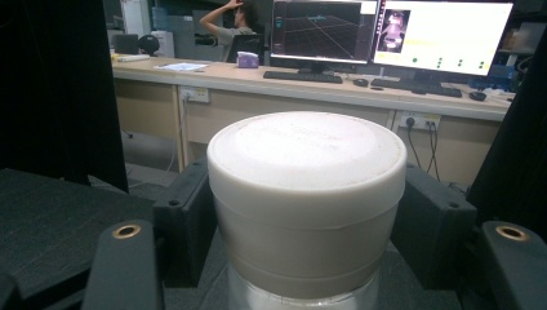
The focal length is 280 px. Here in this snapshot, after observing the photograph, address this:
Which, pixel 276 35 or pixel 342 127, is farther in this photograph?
pixel 276 35

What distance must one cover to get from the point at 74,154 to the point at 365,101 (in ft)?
4.907

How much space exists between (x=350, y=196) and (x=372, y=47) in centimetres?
180.6

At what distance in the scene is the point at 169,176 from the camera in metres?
1.998

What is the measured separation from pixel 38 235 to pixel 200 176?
0.233 meters

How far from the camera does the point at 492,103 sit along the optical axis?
4.184 feet

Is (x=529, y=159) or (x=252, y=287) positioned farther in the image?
(x=529, y=159)

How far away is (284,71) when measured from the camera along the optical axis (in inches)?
68.41

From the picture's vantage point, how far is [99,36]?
1.157 metres

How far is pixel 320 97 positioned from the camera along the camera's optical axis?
4.640 feet

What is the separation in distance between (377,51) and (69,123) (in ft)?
5.583

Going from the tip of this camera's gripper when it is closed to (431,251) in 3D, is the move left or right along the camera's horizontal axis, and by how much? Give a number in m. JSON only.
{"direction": "right", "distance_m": 0.032}

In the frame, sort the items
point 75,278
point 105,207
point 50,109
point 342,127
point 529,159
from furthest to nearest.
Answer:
point 50,109
point 529,159
point 105,207
point 342,127
point 75,278

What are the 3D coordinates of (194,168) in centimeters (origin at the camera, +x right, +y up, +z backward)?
(-2.5, -0.4, -8.9)

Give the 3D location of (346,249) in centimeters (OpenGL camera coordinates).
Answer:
(1.7, -2.2, -6.6)

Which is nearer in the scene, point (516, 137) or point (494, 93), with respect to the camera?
point (516, 137)

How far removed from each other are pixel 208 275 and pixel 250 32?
2.145 meters

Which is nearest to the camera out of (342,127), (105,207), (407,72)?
(342,127)

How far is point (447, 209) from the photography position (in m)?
0.068

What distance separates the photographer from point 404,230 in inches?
3.29

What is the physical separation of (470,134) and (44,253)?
157.7cm

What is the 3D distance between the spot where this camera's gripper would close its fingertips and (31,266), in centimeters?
21.6

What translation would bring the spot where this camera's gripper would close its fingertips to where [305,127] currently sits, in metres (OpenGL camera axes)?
(0.001, 0.015, 0.026)

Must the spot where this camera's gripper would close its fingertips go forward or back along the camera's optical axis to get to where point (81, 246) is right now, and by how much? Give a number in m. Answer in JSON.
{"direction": "forward", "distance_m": 0.110}

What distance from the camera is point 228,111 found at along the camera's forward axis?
160.7 cm

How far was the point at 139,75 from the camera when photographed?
1.636 meters

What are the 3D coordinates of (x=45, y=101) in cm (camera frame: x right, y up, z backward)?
(-105.7, 25.0, -129.7)
